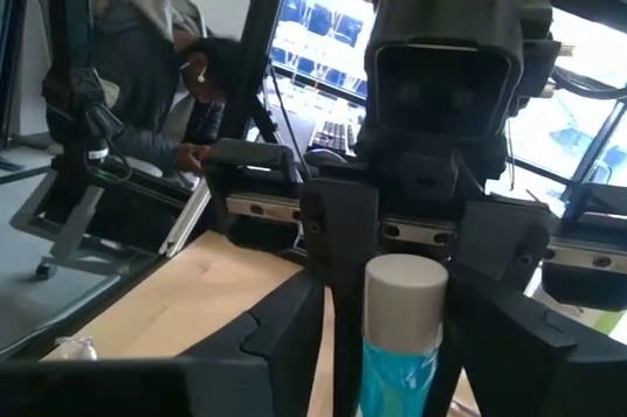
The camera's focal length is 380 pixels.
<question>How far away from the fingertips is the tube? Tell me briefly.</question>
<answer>0.021 metres in a straight line.</answer>
